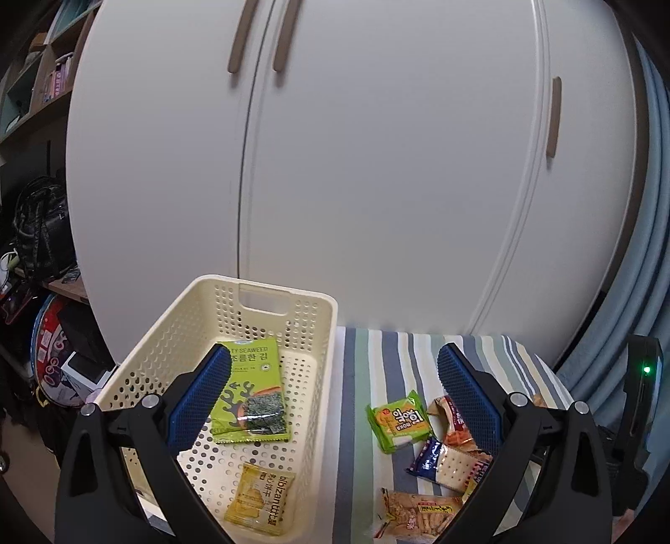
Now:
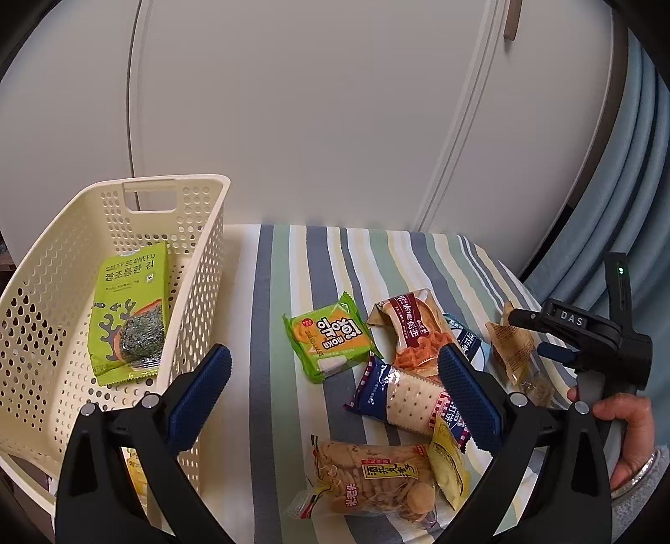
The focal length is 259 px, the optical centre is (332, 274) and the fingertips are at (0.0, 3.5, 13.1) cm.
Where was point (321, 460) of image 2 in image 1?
[391, 502]
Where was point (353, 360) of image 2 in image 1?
[416, 439]
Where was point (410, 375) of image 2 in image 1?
[455, 450]
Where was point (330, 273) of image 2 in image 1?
[400, 373]
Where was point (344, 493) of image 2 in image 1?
[406, 520]
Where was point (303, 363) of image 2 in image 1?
[380, 439]
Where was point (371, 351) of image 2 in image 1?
[430, 433]
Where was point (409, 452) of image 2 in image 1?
[449, 500]
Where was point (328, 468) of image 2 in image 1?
[396, 506]
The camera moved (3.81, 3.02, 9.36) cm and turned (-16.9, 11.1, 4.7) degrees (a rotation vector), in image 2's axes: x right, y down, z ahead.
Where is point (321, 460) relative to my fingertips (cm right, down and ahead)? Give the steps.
Match in image 1: (391, 502)
Lens distortion: too large to triangulate
Depth by eye ≈ 13.8 cm
Right of the camera ≈ -0.7 cm
Down from the camera ≈ 12.2 cm
From the fingertips = (right, down, depth) − fingertips = (-0.7, 12.2, 13.8) − (0.0, 3.5, 13.1) = (-0.7, 8.7, 0.7) cm
Between the fingers? no
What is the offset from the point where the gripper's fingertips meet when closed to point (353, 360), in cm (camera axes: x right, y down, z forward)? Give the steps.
Match in image 1: (416, 439)
Lens distortion: too large to triangulate
Depth by eye ≈ 21.1 cm
Right of the camera ≈ 1.8 cm
Down from the camera ≈ 7.3 cm
From the fingertips = (right, down, depth) − fingertips = (1.8, 7.3, 21.1) − (0.0, 3.5, 13.1) = (1.8, 3.8, 8.0) cm
Between the fingers? no
